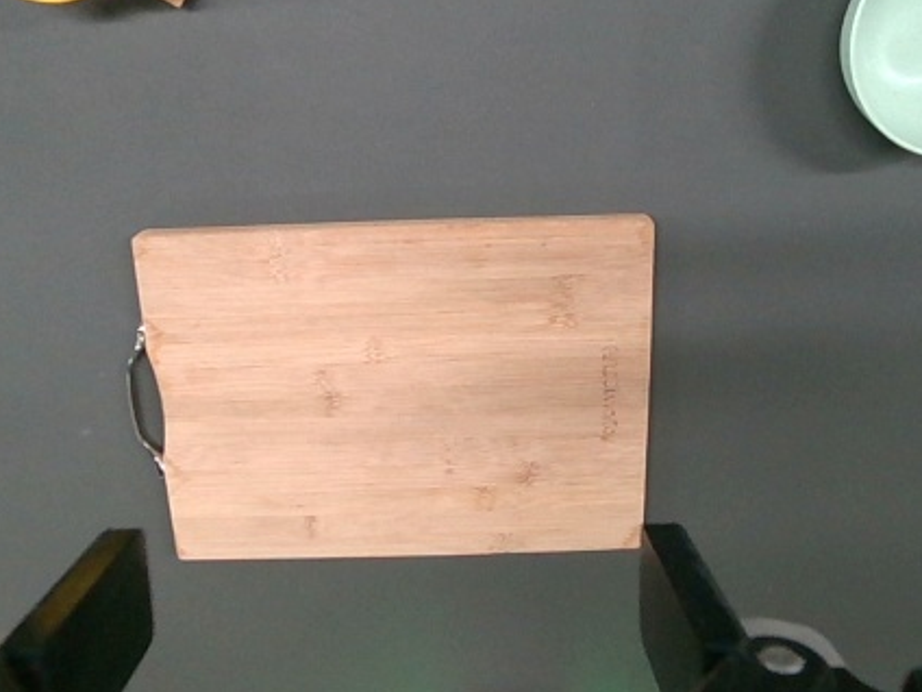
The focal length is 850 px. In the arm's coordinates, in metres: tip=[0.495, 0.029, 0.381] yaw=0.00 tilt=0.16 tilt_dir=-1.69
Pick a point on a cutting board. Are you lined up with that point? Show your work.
Cutting board: at (392, 384)
Spot straight below the gripper: (444, 211)
Offset right in the image ≈ -0.037 m
Offset up in the image ≈ -0.114 m
Image right, in the arm's axes = (cos(yaw), sin(yaw)) = (cos(0.00), sin(0.00)) = (1.000, 0.000)
Image up, in the arm's axes = (-sin(yaw), cos(yaw)) = (0.000, 1.000)
Move = offset right * image right + offset up * image up = -0.037 * (1.000, 0.000) + (-0.114) * (0.000, 1.000) = (-0.037, -0.114) m
Target = tip + move = (0.495, 0.029) + (-0.037, -0.114) = (0.458, -0.085) m
Distance to move = sqrt((-0.037)^2 + (-0.114)^2) = 0.120 m
Lined up (within 0.02 m)? 0.120 >= 0.02, so no
